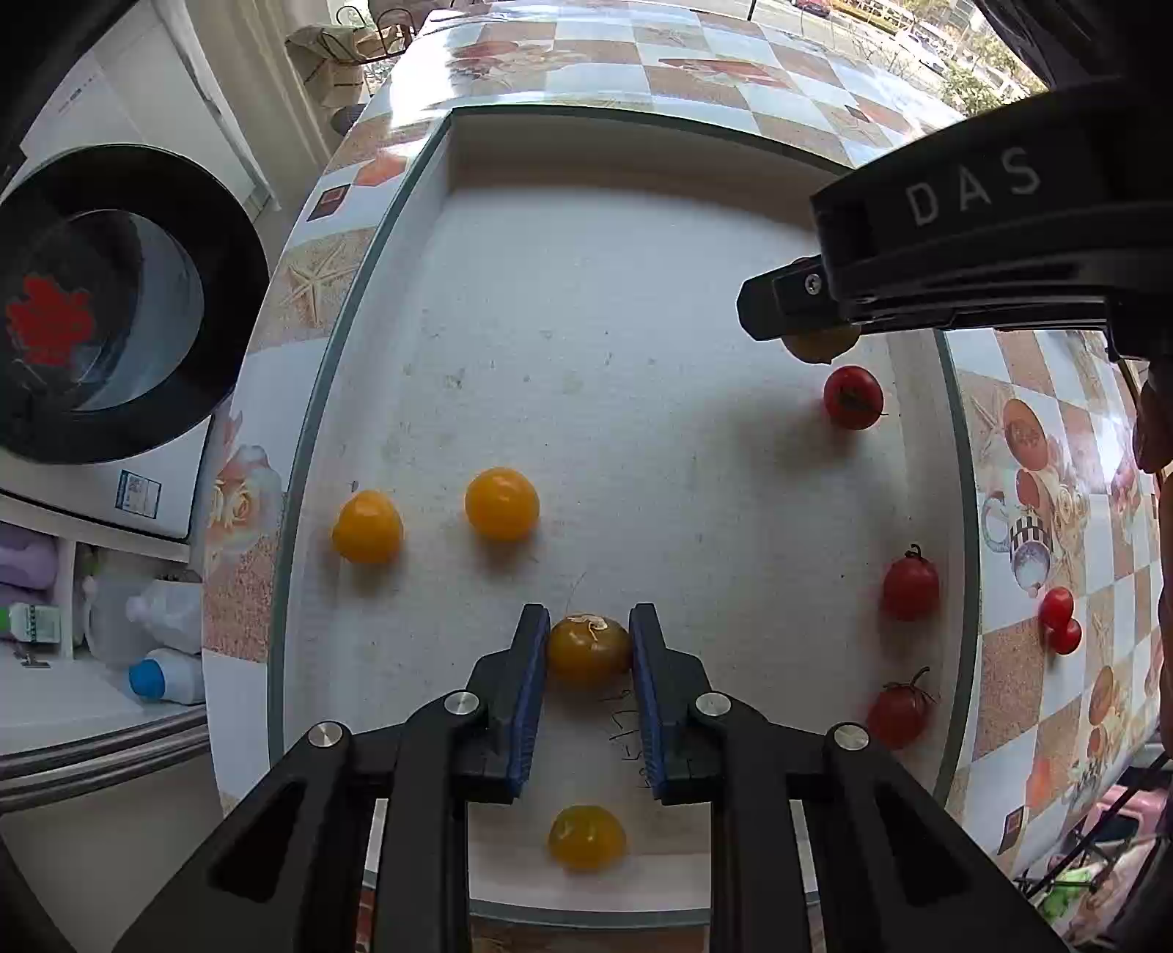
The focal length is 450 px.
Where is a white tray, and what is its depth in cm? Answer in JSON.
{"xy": [587, 308], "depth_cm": 15.1}
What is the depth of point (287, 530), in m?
0.102
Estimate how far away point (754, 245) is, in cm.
16.3
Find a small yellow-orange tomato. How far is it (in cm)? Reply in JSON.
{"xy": [589, 651], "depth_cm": 10.7}
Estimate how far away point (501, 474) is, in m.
0.121
